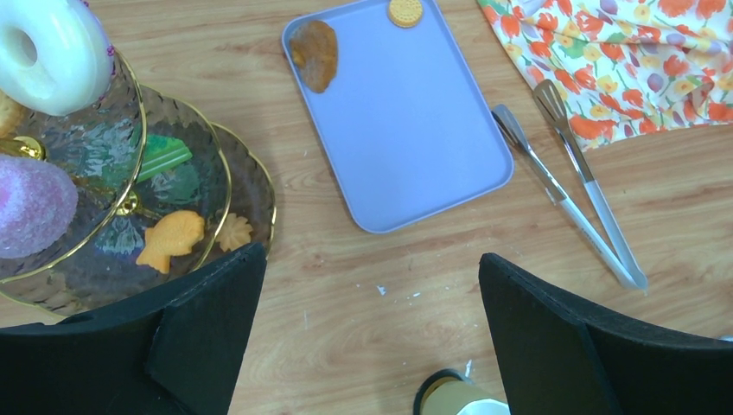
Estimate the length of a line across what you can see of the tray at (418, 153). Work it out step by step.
Real size ≈ 22.2 cm
Edge pixels: (319, 135), (471, 73)
Size in the image = √((471 − 319)² + (135 − 73)²) = 164 px
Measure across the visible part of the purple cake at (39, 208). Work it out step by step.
Real size ≈ 4.8 cm
Edge pixels: (39, 161), (39, 251)
Size in the image = 251 − 161 = 90 px
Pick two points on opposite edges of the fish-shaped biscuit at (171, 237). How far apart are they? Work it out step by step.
Real size ≈ 6.2 cm
Edge pixels: (141, 265), (198, 214)
Size in the image = √((198 − 141)² + (265 − 214)²) = 76 px
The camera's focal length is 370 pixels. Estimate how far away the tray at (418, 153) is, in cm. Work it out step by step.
Depth = focal length × real size ÷ size in the image = 370 × 22.2 ÷ 164 = 50.1 cm
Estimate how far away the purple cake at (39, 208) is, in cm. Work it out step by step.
Depth = focal length × real size ÷ size in the image = 370 × 4.8 ÷ 90 = 19.7 cm
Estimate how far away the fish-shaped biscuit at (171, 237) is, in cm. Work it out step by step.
Depth = focal length × real size ÷ size in the image = 370 × 6.2 ÷ 76 = 30.2 cm
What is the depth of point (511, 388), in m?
0.113
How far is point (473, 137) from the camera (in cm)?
48.8
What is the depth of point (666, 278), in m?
0.478
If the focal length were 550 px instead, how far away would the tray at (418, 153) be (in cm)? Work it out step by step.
Depth = focal length × real size ÷ size in the image = 550 × 22.2 ÷ 164 = 74.5 cm
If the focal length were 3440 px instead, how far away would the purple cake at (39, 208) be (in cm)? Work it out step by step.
Depth = focal length × real size ÷ size in the image = 3440 × 4.8 ÷ 90 = 183.5 cm
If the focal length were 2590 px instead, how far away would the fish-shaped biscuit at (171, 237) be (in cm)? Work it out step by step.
Depth = focal length × real size ÷ size in the image = 2590 × 6.2 ÷ 76 = 211.3 cm
